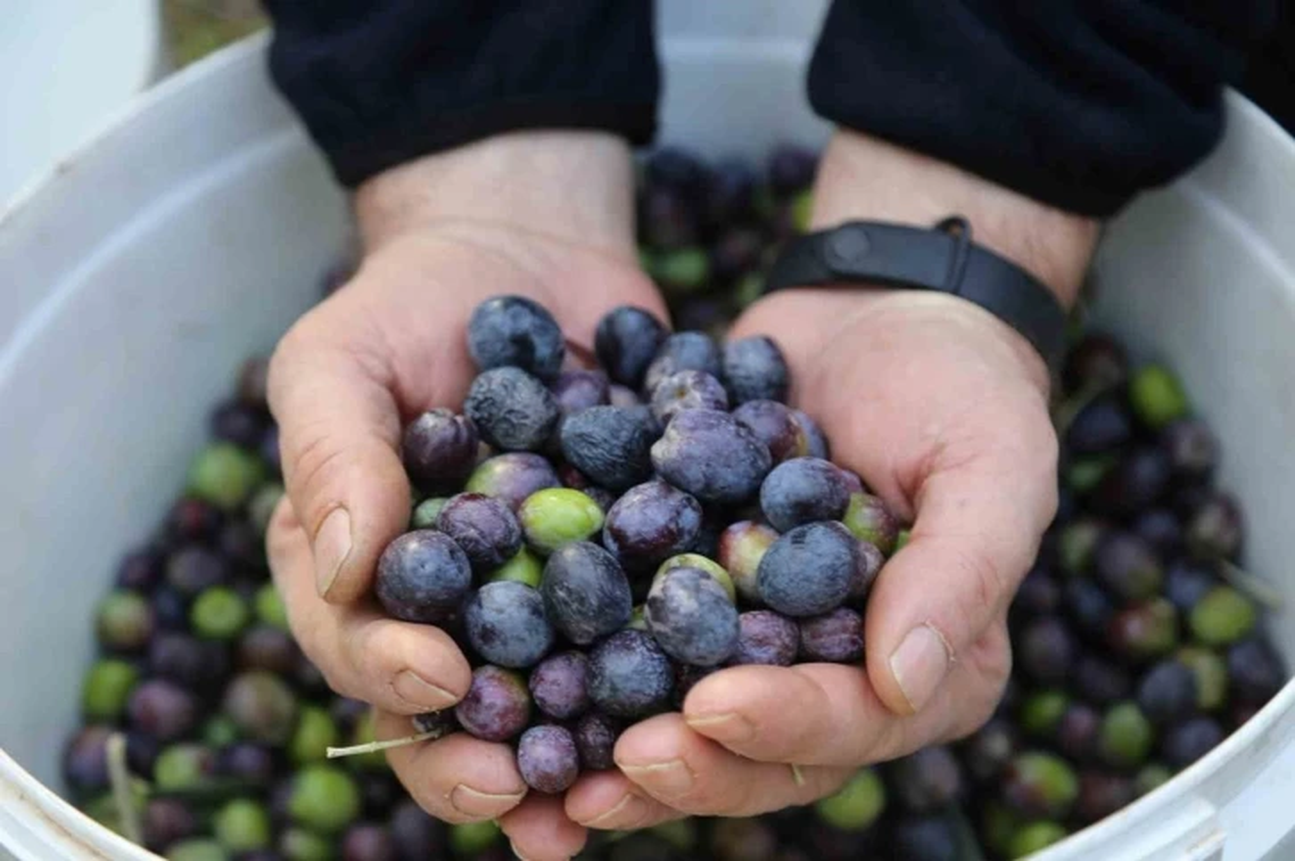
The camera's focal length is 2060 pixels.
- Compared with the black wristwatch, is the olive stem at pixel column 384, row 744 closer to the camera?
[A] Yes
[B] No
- A
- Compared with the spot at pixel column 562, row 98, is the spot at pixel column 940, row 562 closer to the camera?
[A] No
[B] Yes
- B
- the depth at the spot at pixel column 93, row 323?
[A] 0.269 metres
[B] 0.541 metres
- B
